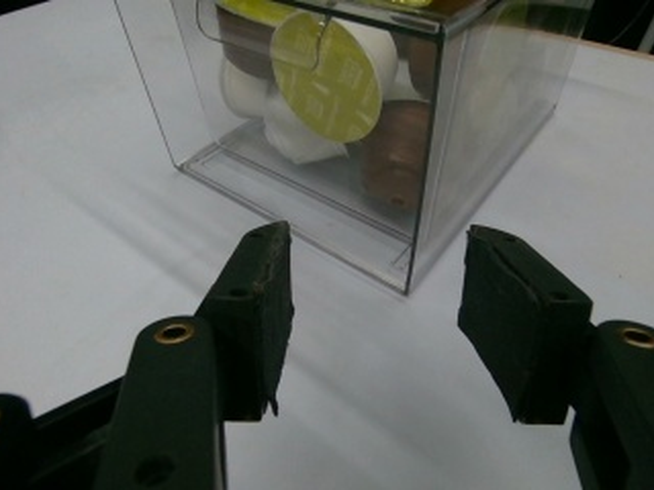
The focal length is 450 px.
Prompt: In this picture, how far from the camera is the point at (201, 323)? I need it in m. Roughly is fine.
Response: Around 0.07 meters.

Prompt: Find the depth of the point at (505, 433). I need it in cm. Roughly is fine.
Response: Around 15 centimeters.

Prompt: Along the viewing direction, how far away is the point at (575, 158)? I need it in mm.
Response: Around 252 millimeters.

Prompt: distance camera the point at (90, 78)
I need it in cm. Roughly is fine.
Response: Around 34 centimeters.

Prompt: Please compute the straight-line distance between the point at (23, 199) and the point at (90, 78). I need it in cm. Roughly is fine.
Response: Around 14 centimeters.

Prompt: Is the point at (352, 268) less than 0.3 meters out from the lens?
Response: Yep.

